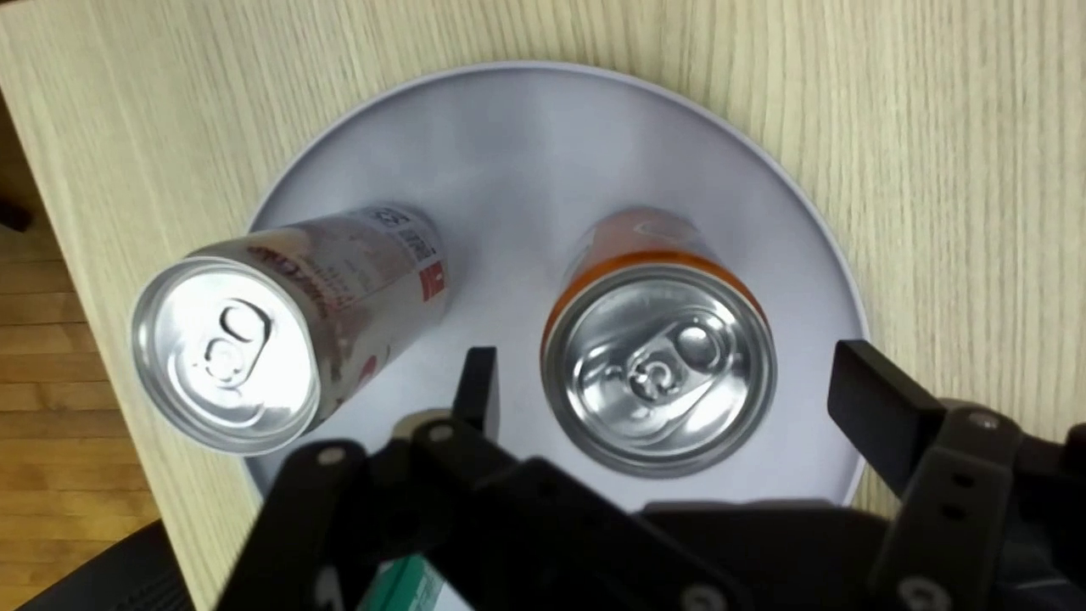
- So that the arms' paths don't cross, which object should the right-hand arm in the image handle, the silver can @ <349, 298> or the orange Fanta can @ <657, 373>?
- The orange Fanta can.
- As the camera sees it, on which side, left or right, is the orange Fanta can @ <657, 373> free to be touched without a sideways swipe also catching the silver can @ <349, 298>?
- Right.
